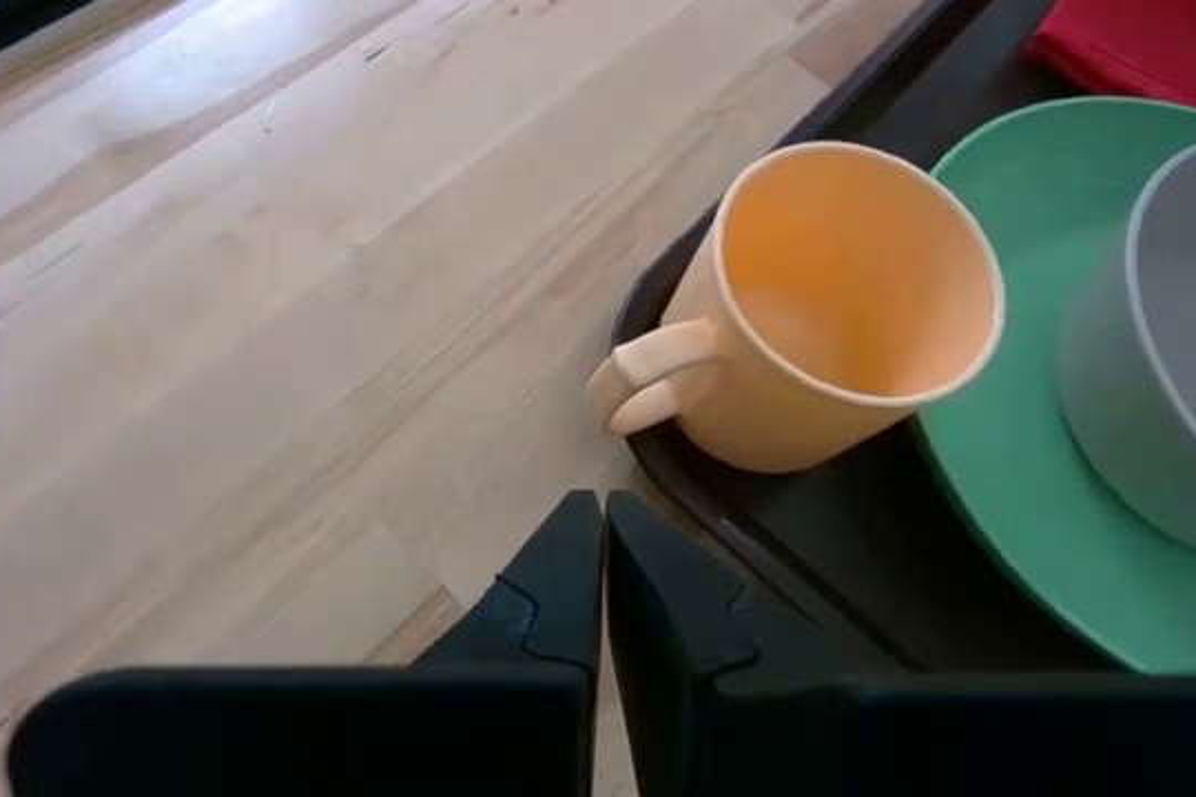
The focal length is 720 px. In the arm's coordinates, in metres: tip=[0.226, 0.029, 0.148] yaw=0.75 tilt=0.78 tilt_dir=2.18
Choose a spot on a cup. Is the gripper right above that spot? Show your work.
Cup: pixel (833, 317)
Where the gripper would land: (519, 640)
Offset right in the image: about 0.116 m
Offset up in the image: about 0.114 m
Image right, in the arm's axes = (cos(yaw), sin(yaw)) = (cos(0.75), sin(0.75)) = (0.732, 0.682)
Image up, in the arm's axes = (-sin(yaw), cos(yaw)) = (-0.682, 0.732)
Move = offset right * image right + offset up * image up = 0.116 * (0.732, 0.682) + 0.114 * (-0.682, 0.732) = (0.007, 0.163) m
New position = tip + move = (0.226, 0.029) + (0.007, 0.163) = (0.233, 0.192) m
Distance to move = sqrt(0.007^2 + 0.163^2) = 0.163 m
Lined up (within 0.02 m)? 0.163 >= 0.02, so no
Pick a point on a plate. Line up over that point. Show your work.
Plate: pixel (1055, 164)
Where the gripper would land: (519, 640)
Offset right in the image: about 0.235 m
Offset up in the image: about 0.199 m
Image right, in the arm's axes = (cos(yaw), sin(yaw)) = (cos(0.75), sin(0.75)) = (0.732, 0.682)
Image up, in the arm's axes = (-sin(yaw), cos(yaw)) = (-0.682, 0.732)
Move = offset right * image right + offset up * image up = 0.235 * (0.732, 0.682) + 0.199 * (-0.682, 0.732) = (0.036, 0.306) m
New position = tip + move = (0.226, 0.029) + (0.036, 0.306) = (0.262, 0.335) m
Distance to move = sqrt(0.036^2 + 0.306^2) = 0.308 m
Lined up already (within 0.02 m)? 0.308 >= 0.02, so no
